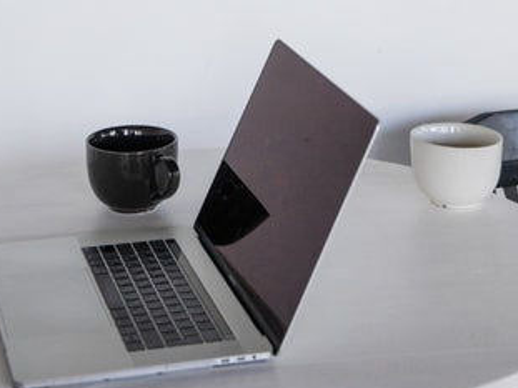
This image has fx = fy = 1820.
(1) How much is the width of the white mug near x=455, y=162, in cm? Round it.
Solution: around 10 cm
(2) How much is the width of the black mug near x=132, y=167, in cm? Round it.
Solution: around 10 cm
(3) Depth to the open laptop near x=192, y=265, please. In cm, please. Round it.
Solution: around 189 cm
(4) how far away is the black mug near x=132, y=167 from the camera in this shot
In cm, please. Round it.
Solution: around 200 cm
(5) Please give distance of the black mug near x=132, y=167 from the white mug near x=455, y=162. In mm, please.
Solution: around 359 mm
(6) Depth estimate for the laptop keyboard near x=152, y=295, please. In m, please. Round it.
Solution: around 1.81 m
